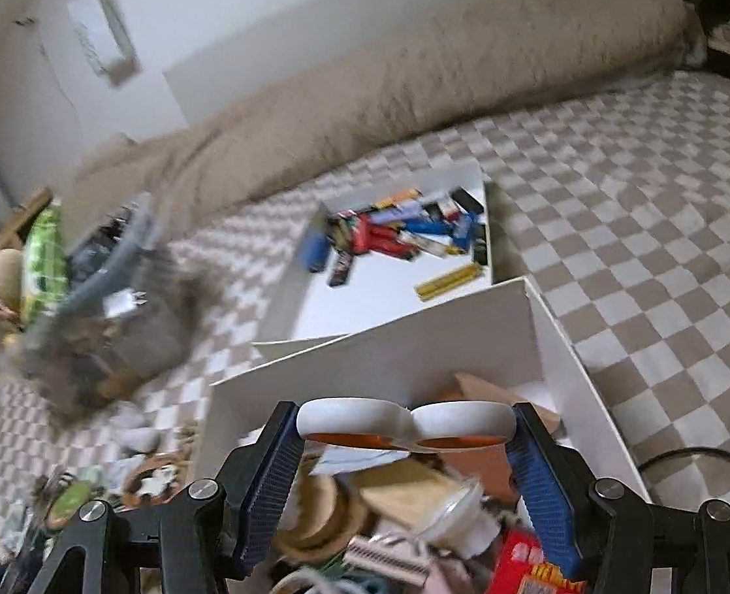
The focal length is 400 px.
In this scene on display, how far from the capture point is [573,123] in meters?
0.63

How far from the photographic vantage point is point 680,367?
0.853ft

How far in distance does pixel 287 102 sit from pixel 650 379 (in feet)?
3.00

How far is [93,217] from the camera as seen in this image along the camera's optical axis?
917 millimetres

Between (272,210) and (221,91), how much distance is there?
513 millimetres

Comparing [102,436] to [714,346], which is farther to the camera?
[102,436]

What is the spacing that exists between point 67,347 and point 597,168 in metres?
0.85

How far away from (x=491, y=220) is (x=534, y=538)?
0.41 meters

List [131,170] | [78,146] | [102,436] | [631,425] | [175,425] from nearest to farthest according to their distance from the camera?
[631,425] → [175,425] → [102,436] → [131,170] → [78,146]

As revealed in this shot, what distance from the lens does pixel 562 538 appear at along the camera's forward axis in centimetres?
6.4

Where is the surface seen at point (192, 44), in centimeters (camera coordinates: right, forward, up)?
(-51.7, 92.7, 72.7)

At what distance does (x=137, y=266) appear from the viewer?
1.714 ft

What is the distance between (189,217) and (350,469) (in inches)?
33.83

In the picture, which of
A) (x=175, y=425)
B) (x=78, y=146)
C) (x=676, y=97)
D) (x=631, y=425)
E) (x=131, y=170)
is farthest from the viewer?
(x=78, y=146)

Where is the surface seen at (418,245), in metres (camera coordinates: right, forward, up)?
(0.070, 0.528, 0.068)

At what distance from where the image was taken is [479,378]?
1.024 feet

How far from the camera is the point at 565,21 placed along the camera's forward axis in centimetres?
66.0

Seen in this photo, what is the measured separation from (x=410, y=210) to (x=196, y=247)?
0.53 m

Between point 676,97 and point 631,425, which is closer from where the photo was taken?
point 631,425

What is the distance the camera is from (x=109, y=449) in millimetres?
486

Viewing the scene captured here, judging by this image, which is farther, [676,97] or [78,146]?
[78,146]

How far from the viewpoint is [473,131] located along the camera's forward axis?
744 mm

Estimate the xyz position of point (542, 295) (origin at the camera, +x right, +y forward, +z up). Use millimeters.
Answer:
(182, 388, 2)
